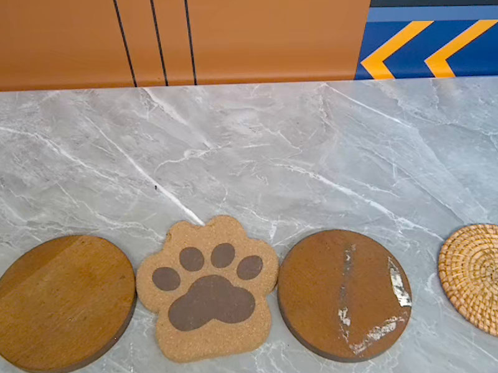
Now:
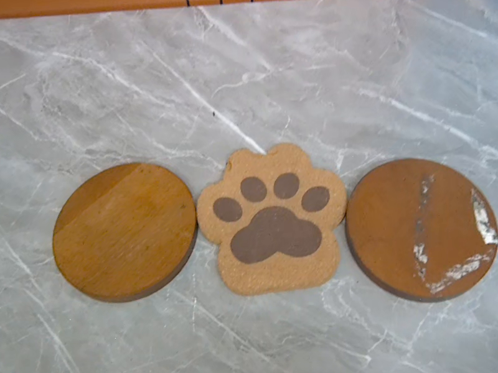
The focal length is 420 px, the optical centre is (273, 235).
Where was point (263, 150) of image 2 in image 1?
[202, 221]
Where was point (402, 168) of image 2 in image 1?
[328, 238]
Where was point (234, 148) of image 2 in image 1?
[174, 220]
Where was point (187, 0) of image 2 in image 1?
[134, 82]
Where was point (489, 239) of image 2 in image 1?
[404, 302]
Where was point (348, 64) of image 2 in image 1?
[281, 144]
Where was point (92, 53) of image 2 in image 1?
[38, 128]
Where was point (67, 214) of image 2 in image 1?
[4, 286]
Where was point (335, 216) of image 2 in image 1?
[267, 283]
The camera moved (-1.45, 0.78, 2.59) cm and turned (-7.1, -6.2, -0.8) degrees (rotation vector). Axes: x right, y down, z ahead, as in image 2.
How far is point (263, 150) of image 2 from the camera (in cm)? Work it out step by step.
In image 1: (202, 221)
Lens distortion: small, but non-square pixels can throw off triangulation
Estimated depth ≈ 36.1 cm
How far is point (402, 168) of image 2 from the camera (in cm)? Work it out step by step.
In image 1: (328, 238)
Lens distortion: small
Without the rotation = (328, 238) rotated by (7.1, 6.2, 0.8) degrees = (376, 186)
Disparity in x = 376 - 402 = -26 px
Pixels from centre = 376 - 273 = 103 px
Depth = (focal length × move right - pixels from centre × move ahead) / disparity = (420 × (-1.45) - 103 × 2.59) / (-26) = (-609 - 266.77) / (-26) = -875.77 / (-26) = 33.7 cm
